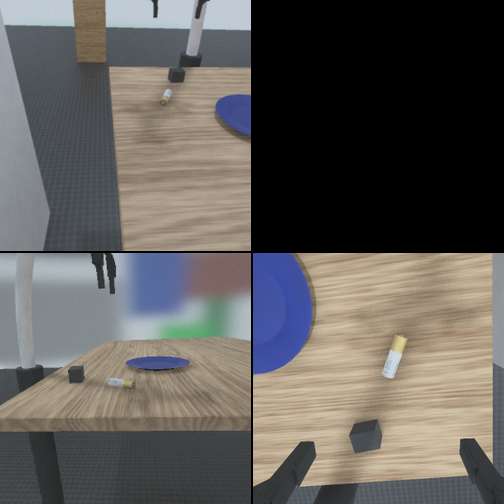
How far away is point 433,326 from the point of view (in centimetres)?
33.0

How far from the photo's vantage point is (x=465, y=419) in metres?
0.37

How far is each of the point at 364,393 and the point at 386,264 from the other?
21.3cm

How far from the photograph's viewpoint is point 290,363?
0.38 meters

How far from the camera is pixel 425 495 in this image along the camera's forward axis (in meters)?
1.56

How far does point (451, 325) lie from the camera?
1.070 feet

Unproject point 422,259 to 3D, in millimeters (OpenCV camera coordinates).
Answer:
(66, -179, 304)

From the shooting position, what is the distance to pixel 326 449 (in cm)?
42.1

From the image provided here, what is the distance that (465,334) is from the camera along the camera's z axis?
0.33m

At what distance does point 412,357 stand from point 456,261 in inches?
6.23

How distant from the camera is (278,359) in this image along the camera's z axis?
361 millimetres

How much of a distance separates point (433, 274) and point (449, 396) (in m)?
0.20

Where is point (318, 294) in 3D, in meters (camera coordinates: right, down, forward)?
(-0.094, -0.135, 0.337)

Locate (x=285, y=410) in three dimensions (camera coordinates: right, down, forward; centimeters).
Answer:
(-17.3, 5.8, 40.5)

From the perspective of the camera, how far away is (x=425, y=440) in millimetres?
391
